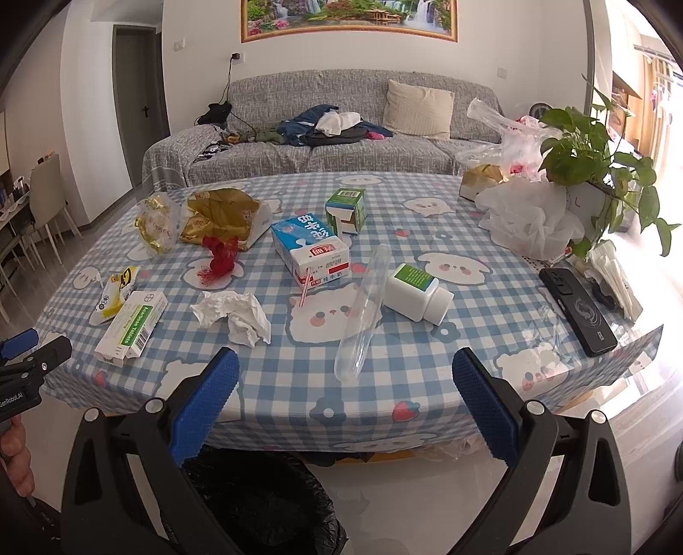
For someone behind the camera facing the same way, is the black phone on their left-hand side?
No

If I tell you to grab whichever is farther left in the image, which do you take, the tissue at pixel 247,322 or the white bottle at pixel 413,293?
The tissue

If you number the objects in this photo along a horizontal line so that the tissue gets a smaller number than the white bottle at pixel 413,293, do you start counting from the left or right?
Left

